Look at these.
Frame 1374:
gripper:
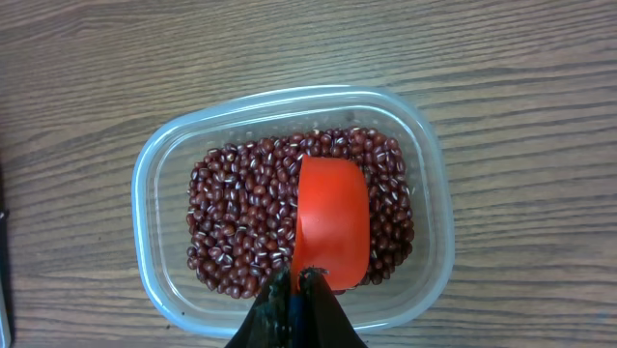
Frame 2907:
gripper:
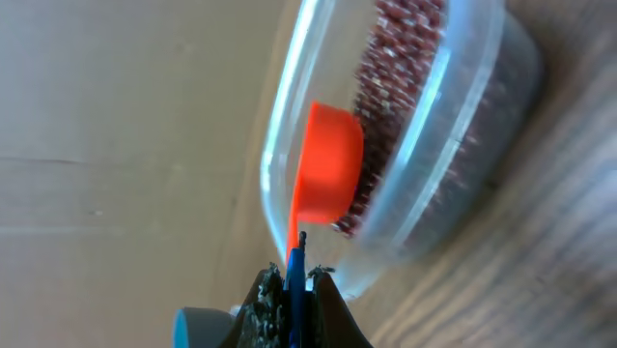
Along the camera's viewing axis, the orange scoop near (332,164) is 0.149 metres out.
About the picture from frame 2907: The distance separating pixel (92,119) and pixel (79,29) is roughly 0.115 metres.
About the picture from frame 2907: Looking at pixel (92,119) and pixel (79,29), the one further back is pixel (92,119).
